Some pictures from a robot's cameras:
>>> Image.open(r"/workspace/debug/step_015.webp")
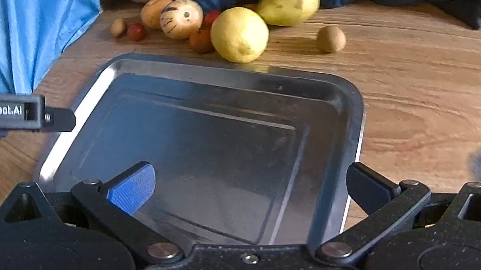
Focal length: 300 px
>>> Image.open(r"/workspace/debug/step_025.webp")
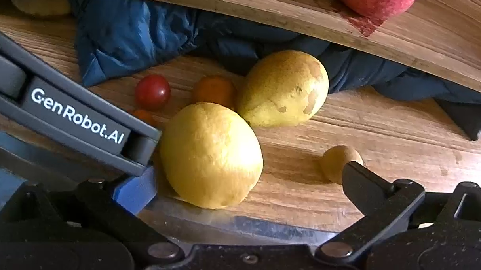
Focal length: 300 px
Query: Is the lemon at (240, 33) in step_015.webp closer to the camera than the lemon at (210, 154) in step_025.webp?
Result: no
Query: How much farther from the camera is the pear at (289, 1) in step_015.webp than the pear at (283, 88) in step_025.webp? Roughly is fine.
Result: 4 inches
